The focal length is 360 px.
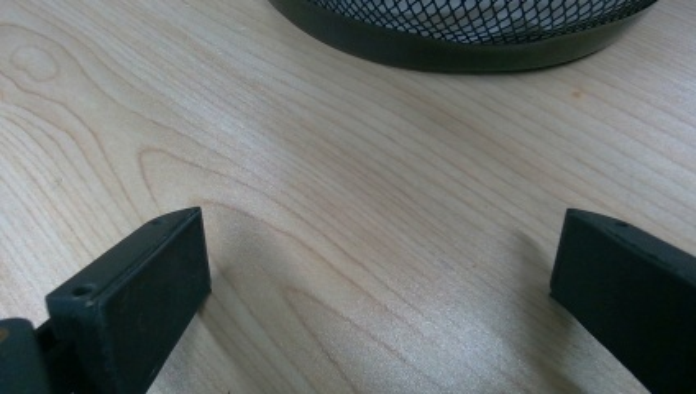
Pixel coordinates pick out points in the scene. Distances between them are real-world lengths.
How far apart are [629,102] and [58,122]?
0.20 meters

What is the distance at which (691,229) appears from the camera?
0.335 ft

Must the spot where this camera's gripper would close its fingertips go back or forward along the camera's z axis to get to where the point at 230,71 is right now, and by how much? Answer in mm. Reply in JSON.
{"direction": "forward", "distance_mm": 19}

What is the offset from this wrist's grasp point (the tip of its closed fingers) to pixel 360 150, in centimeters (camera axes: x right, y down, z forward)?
(-0.5, -2.1, 0.3)

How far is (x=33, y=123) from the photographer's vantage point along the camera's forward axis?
0.396 ft

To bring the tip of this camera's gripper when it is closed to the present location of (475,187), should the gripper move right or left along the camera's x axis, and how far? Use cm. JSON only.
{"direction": "right", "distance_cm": 3.0}

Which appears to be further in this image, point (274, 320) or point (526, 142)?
point (526, 142)

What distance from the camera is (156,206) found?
0.348 ft

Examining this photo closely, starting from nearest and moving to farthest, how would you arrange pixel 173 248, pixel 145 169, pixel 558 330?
1. pixel 173 248
2. pixel 558 330
3. pixel 145 169

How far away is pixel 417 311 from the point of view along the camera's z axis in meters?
0.09

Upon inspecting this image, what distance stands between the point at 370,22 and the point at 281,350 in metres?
0.10

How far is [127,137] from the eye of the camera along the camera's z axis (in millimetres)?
118

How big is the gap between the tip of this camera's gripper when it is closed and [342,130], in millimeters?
31

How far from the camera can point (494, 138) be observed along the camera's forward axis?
11.7cm

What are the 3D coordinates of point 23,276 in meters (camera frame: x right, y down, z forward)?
(-0.088, 0.022, 0.097)

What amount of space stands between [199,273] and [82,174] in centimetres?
6.5

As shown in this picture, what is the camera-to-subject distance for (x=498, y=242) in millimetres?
100

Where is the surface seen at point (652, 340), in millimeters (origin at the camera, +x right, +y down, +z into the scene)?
(53, 25, 62)

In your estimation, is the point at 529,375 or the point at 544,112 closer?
the point at 529,375

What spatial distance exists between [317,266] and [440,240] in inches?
1.39

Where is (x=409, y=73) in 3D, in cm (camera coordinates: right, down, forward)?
(2.3, -4.5, 13.0)

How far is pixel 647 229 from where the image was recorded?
0.10m

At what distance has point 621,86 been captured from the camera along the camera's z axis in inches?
5.01

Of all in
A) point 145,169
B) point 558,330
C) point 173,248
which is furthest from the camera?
point 145,169

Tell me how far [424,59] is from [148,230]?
10.1cm

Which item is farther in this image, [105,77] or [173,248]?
[105,77]
